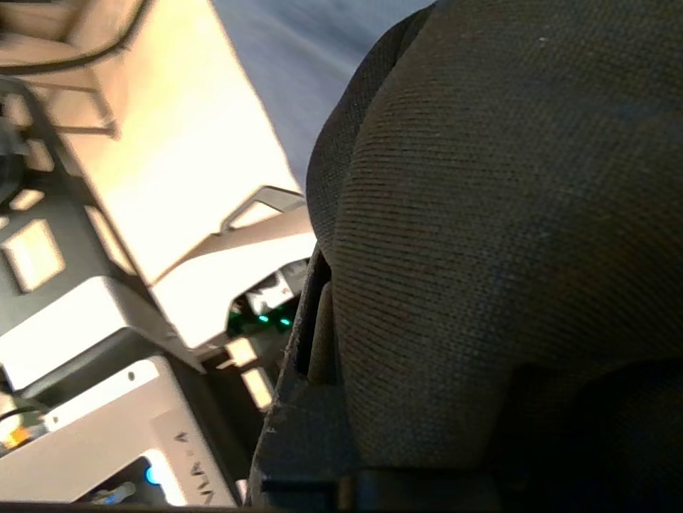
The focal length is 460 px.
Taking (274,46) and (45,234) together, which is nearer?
(274,46)

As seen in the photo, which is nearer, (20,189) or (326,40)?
(326,40)

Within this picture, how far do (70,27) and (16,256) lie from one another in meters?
1.500

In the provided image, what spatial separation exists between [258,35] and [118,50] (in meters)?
1.372

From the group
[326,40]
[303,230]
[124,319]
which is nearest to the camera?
[326,40]

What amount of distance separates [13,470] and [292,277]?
1.811 feet

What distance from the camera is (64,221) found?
42.5 centimetres

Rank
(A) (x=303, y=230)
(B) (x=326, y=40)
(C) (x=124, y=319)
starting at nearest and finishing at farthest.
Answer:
1. (B) (x=326, y=40)
2. (C) (x=124, y=319)
3. (A) (x=303, y=230)

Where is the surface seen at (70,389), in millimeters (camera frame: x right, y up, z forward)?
(-259, -127, 419)

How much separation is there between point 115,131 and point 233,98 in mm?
514

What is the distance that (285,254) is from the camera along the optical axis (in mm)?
769

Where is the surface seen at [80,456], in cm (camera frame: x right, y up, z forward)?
(-18.1, -13.8, 30.4)

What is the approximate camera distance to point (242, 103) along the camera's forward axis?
3.858 feet

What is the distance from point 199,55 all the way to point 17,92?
34.85 inches

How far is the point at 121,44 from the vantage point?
1375 millimetres

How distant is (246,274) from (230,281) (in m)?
0.041

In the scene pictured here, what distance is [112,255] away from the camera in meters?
0.423

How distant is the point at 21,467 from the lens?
0.891ft

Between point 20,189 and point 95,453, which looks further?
point 20,189

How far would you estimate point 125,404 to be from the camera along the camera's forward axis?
0.355 meters

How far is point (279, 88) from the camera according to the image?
272 millimetres

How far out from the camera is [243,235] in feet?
2.722

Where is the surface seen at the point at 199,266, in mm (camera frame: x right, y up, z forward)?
(-278, -18, 877)
